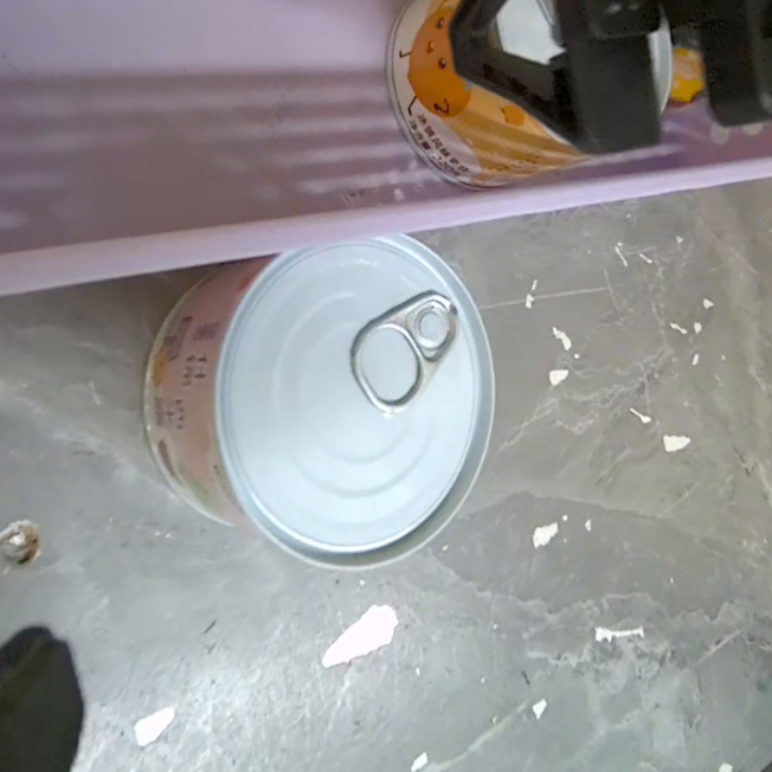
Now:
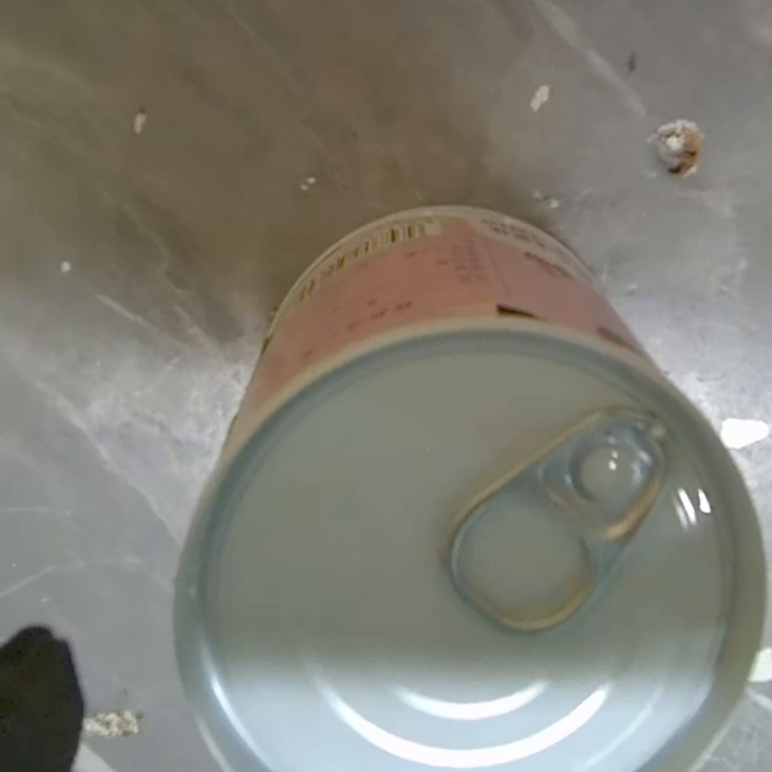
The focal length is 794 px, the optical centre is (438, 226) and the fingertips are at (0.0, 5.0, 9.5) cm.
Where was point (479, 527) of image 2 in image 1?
out of view
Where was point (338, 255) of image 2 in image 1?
out of view
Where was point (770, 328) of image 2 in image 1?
[144, 636]
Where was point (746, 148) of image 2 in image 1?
[76, 518]
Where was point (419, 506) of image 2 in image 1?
out of view
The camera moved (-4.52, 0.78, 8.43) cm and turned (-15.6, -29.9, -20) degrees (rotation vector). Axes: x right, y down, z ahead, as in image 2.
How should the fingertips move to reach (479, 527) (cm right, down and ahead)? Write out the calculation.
In image 1: out of view, so can't triangulate
Depth by eye: about 10.1 cm
Right of the camera: about 0.5 cm
Down from the camera: about 3.6 cm
From the fingertips = (right, down, depth) - fingertips = (0.5, 3.6, 10.1) - (0.0, 5.0, 9.5) = (0.5, -1.4, 0.6) cm
Would the fingertips close on that exact spot? maybe
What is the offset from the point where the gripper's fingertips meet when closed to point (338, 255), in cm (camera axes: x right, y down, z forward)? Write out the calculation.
In image 1: out of view, so can't triangulate
Depth by eye: about 14.6 cm
Right of the camera = (x - centre x) * depth / focal length = (338 - 438) * 14.6 / 794 = -1.8 cm
Down from the camera = (y - centre y) * depth / focal length = (255 - 226) * 14.6 / 794 = 0.5 cm
From the fingertips = (right, down, depth) - fingertips = (-1.8, 0.5, 14.6) - (0.0, 5.0, 9.5) = (-1.8, -4.5, 5.1) cm
Would the fingertips close on that exact spot? no
